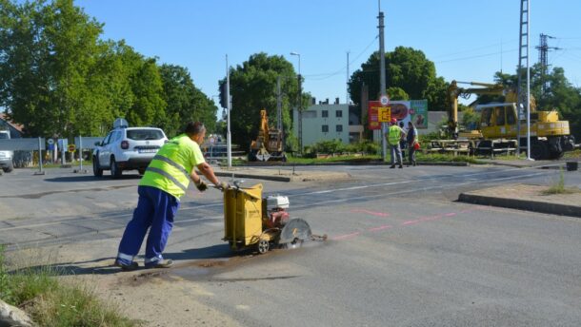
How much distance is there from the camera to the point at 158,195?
657cm

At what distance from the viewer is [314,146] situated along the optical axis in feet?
165

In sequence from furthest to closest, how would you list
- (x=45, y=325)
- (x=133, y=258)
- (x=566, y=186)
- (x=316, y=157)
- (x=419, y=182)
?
(x=316, y=157), (x=419, y=182), (x=566, y=186), (x=133, y=258), (x=45, y=325)

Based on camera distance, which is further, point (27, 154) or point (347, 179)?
point (27, 154)

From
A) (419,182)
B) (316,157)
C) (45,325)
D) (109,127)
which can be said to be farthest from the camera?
(109,127)

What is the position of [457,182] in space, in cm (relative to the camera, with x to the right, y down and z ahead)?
(438, 51, 1580)

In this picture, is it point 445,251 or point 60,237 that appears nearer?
point 445,251

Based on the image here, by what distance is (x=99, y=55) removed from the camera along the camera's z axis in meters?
57.7

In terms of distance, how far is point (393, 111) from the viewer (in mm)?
55469

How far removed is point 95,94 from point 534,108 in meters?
40.8

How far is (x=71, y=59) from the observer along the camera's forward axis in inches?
2169

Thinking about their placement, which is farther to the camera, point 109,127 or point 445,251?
point 109,127

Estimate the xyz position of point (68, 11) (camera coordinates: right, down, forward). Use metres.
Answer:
(-20.39, -13.93, 55.31)

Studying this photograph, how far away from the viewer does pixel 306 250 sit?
7551 millimetres

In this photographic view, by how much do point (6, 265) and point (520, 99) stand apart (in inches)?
1072

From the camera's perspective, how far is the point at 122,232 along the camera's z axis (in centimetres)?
931

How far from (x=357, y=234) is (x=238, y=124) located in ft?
216

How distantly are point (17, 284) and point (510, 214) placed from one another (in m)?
7.91

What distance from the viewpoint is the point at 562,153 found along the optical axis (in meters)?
30.7

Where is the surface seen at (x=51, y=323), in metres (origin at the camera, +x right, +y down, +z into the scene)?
(-1.73, 1.16, 4.38)

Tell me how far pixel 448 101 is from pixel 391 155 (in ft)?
53.5

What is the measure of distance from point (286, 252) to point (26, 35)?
54415mm

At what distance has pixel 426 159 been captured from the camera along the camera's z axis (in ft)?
84.4
